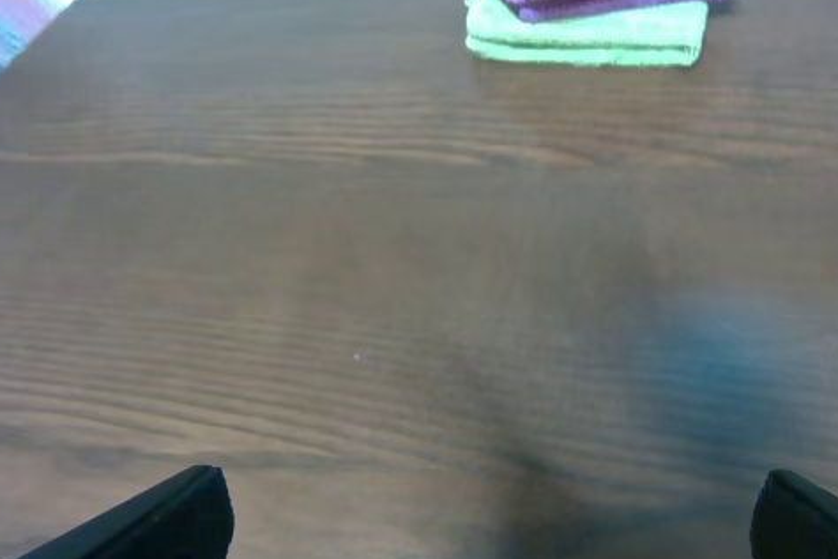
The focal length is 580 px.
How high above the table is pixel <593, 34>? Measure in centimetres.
1.9
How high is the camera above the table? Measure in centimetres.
23.2
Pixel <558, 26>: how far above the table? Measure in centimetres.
2.4
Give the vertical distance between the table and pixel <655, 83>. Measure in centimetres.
0.0
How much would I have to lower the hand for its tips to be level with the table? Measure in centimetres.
13.6
